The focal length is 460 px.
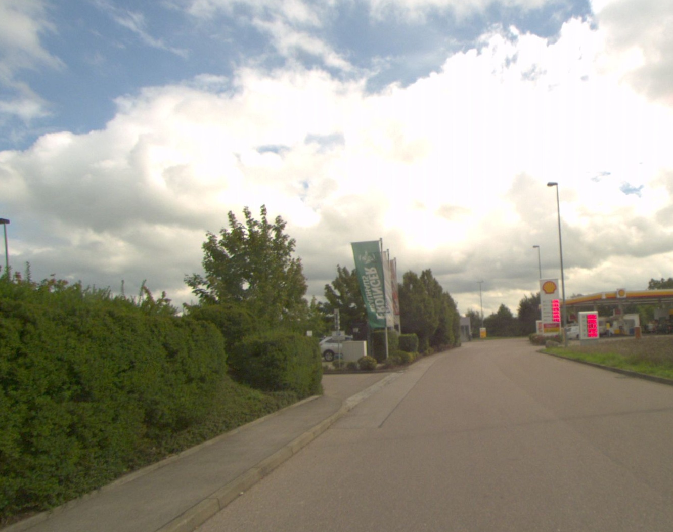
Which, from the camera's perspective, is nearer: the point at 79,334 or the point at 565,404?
the point at 79,334

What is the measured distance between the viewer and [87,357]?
192 inches

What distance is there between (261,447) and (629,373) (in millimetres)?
12329

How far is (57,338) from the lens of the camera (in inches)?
192

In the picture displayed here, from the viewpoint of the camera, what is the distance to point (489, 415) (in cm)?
838

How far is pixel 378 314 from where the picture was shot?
2407 cm

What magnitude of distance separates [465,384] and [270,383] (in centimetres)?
719

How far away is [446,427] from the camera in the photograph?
7.81 m

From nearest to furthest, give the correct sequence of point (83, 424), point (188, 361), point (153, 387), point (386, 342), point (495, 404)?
point (83, 424) → point (153, 387) → point (188, 361) → point (495, 404) → point (386, 342)

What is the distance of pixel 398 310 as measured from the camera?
29854 millimetres

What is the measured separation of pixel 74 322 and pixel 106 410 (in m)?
0.92

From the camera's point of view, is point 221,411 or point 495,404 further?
point 495,404

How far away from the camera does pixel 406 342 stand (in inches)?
1081

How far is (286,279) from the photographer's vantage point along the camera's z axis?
21143 mm

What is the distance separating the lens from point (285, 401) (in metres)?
9.66

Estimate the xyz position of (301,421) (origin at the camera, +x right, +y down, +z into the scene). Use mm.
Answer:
(-619, 2973, 8983)

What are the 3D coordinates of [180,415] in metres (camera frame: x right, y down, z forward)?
(-1.80, 1.84, 6.07)

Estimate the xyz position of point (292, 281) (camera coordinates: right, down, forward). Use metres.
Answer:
(-1.87, 0.83, 24.05)

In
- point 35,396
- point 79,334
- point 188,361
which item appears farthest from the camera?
point 188,361

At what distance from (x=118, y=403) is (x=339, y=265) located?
29.9 m

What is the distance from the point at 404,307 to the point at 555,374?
17.2 metres

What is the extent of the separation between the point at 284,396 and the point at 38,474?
19.5 ft

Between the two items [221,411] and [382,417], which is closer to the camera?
[221,411]
